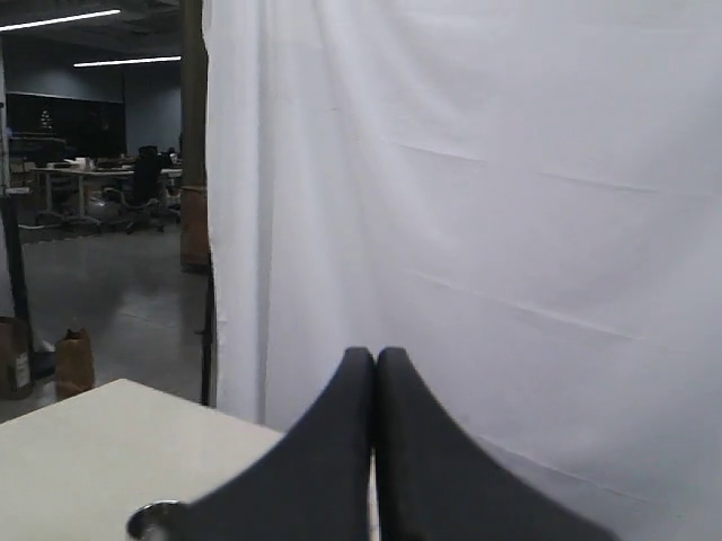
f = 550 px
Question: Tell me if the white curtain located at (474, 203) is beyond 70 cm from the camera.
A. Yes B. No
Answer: A

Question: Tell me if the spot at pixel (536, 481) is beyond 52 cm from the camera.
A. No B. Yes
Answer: B

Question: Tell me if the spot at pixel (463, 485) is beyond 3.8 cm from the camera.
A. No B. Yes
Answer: B

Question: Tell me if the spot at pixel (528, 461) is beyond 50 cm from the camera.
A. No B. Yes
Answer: B

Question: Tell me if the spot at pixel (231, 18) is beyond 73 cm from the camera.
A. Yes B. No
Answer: A

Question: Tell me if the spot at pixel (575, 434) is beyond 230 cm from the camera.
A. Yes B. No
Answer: B

